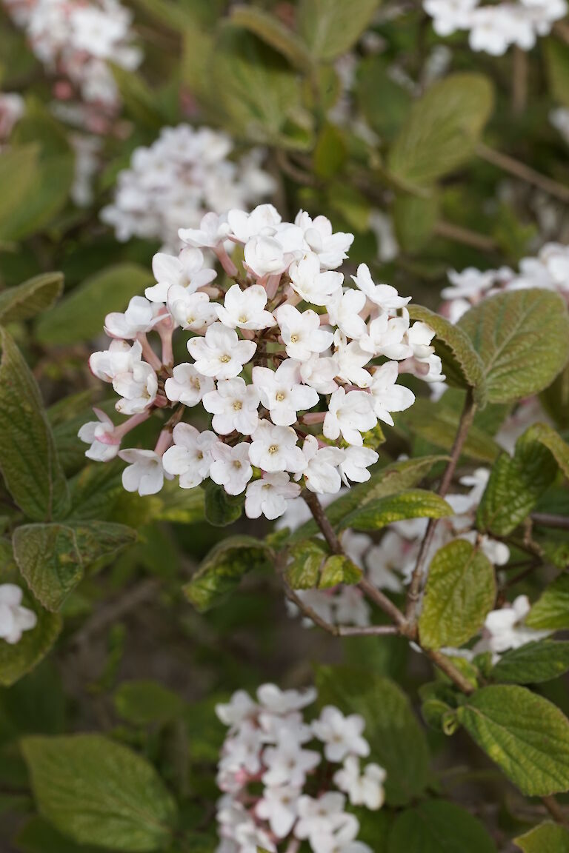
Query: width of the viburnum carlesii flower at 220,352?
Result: The viburnum carlesii flower at 220,352 has a width of 1.2 cm.
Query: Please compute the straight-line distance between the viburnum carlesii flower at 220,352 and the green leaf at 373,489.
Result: The distance of the viburnum carlesii flower at 220,352 from the green leaf at 373,489 is about 5.4 cm.
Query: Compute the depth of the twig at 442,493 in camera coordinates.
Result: Along the camera's viewing axis, the twig at 442,493 is 31.6 cm out.
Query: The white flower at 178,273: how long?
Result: The longest measurement of the white flower at 178,273 is around 1.4 cm.
